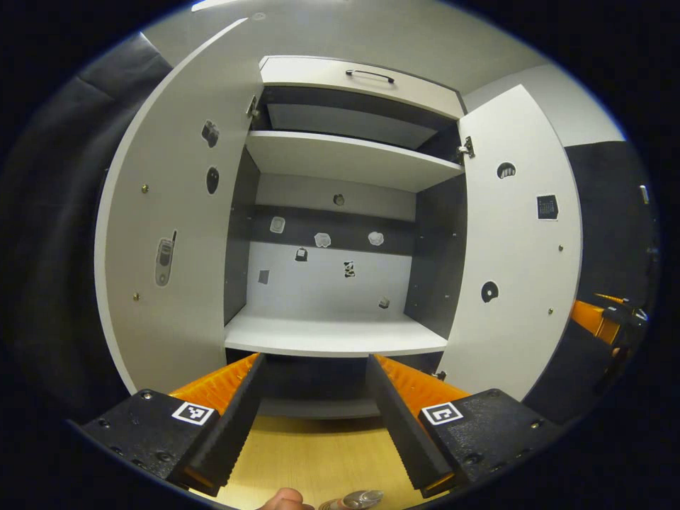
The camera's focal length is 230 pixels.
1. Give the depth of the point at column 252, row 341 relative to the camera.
About 34.2 centimetres
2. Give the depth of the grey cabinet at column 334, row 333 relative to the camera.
About 43.9 centimetres
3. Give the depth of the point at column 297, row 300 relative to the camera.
About 62.3 centimetres
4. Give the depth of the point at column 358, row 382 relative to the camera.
About 48.9 centimetres
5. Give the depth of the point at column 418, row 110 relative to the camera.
About 40.8 centimetres
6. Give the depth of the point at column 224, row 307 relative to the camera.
About 38.8 centimetres
